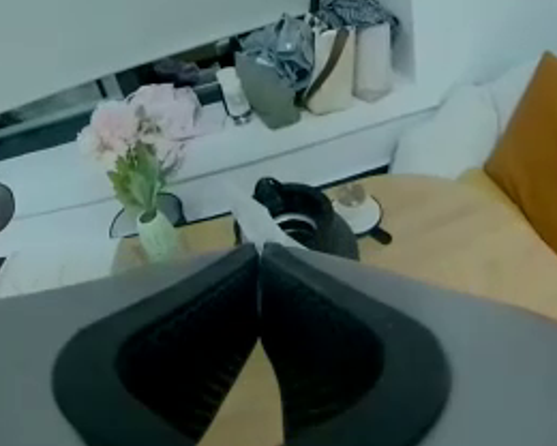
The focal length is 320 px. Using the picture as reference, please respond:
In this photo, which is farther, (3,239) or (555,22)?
(3,239)

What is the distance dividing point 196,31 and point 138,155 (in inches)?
28.25

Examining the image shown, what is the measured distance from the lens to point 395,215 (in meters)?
0.517

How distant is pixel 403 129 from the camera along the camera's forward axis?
100.8 centimetres

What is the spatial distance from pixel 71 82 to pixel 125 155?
31.71 inches

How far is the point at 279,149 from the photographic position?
3.137 feet

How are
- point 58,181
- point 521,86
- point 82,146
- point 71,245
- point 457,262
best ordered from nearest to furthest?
1. point 82,146
2. point 457,262
3. point 71,245
4. point 521,86
5. point 58,181

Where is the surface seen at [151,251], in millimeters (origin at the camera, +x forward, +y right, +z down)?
(481, -186, 49)

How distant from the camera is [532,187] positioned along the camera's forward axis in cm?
67.4

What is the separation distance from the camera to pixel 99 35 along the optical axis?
0.806m

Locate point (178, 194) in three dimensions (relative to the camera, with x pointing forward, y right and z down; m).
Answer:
(1.002, -0.310, -0.080)

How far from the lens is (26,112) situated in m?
1.154

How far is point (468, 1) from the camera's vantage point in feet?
2.378

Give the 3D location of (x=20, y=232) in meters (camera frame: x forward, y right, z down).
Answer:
(1.032, -0.923, 0.102)

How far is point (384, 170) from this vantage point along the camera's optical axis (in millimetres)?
1117

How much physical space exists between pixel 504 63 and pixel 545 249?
0.844 m

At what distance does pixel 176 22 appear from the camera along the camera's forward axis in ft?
2.763

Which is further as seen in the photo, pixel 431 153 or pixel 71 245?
pixel 431 153

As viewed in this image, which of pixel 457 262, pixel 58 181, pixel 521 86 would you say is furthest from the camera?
pixel 58 181

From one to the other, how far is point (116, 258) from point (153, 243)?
61 mm

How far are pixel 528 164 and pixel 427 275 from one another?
1.688 ft

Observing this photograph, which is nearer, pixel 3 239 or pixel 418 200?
pixel 418 200

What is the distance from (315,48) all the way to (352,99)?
8.46 inches
